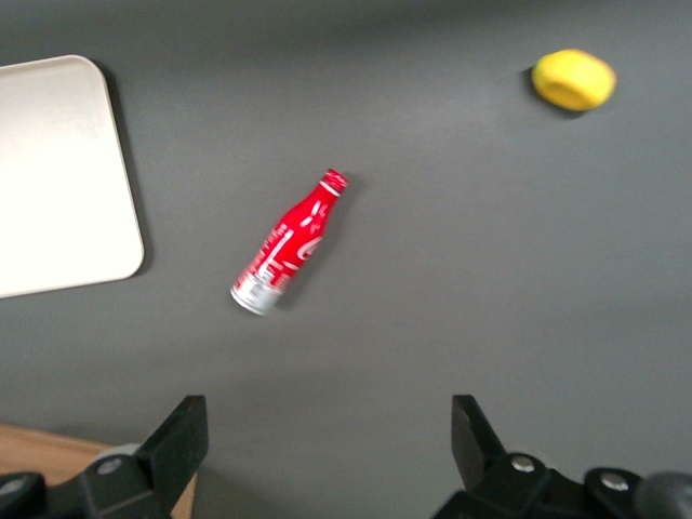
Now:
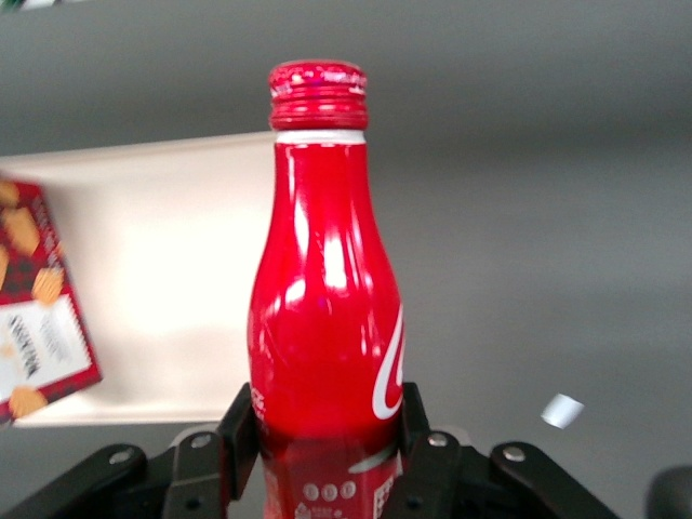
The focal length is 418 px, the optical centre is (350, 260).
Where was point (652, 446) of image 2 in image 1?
[352, 272]
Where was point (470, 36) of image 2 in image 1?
out of view
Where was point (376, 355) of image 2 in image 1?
moved
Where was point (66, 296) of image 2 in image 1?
out of view
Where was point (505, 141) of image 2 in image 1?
[222, 54]
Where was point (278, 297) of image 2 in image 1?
moved
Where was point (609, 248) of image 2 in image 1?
[306, 129]
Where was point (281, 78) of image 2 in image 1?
moved
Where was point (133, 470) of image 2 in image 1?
on the gripper
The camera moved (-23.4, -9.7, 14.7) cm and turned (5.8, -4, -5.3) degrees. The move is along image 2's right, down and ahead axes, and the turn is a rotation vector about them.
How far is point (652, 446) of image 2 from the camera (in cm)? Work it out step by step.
In image 1: (352, 272)
Lens distortion: small
Corrected for the turn = (352, 272) rotated by (-5.8, 4, 5.3) degrees = (378, 316)
Shift in x = 378 - 652 = -274 px
Pixels from centre = 378 - 350 = 28 px
Depth = (focal length · move right - pixels from centre · move ahead) / shift = (418 · (-23.4) - 28 · 14.7) / (-274) = (-9781.2 - 411.6) / (-274) = -10192.8 / (-274) = 37.2 cm
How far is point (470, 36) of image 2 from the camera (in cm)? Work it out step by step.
In image 1: out of view, so can't triangulate
Estimated depth ≈ 37.4 cm
